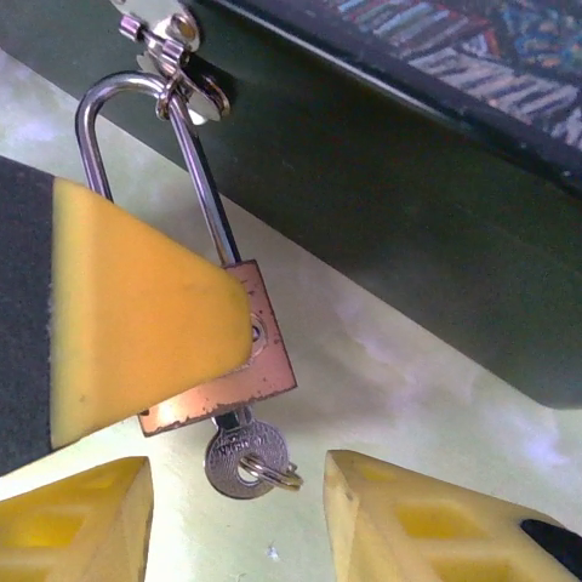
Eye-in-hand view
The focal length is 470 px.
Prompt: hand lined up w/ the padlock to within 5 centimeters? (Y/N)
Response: Y

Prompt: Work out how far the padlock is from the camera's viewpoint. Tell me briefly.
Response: From where the picture was taken, the padlock is about 8.5 centimeters away.

